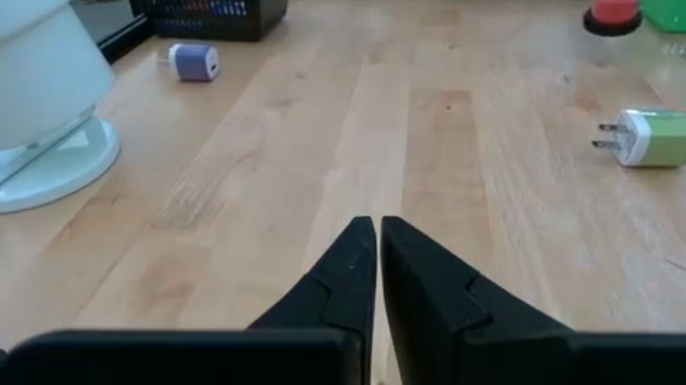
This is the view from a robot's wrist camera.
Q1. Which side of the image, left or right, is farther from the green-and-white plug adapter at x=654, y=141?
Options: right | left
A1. left

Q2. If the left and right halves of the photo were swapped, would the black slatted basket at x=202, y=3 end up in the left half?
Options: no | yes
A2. no

